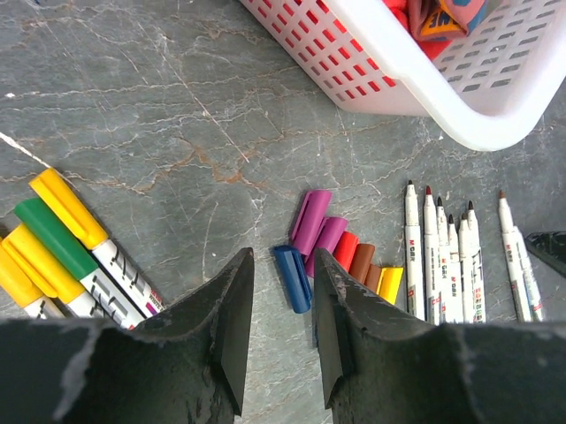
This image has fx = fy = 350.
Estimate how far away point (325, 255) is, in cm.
13.2
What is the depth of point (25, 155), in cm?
15.9
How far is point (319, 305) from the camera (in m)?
0.117
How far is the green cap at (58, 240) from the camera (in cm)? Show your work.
Real size ≈ 4.1 cm
Edge pixels: (24, 201), (88, 274)
Size in the image = sqrt((88 - 24)^2 + (274 - 201)^2) = 97 px
Depth = focal length * real size / size in the image = 350 * 4.1 / 97 = 14.8 cm
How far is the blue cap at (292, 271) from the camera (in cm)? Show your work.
Real size ≈ 4.1 cm
Edge pixels: (284, 245), (306, 311)
Size in the image = sqrt((306 - 284)^2 + (311 - 245)^2) = 70 px
Depth = focal length * real size / size in the image = 350 * 4.1 / 70 = 20.5 cm
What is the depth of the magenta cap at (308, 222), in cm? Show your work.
Real size ≈ 3.9 cm
Edge pixels: (298, 250), (321, 189)
Size in the image = sqrt((321 - 298)^2 + (250 - 189)^2) = 65 px
Depth = focal length * real size / size in the image = 350 * 3.9 / 65 = 21.0 cm
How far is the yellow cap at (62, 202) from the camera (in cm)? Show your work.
Real size ≈ 4.0 cm
Edge pixels: (39, 174), (97, 245)
Size in the image = sqrt((97 - 39)^2 + (245 - 174)^2) = 92 px
Depth = focal length * real size / size in the image = 350 * 4.0 / 92 = 15.2 cm
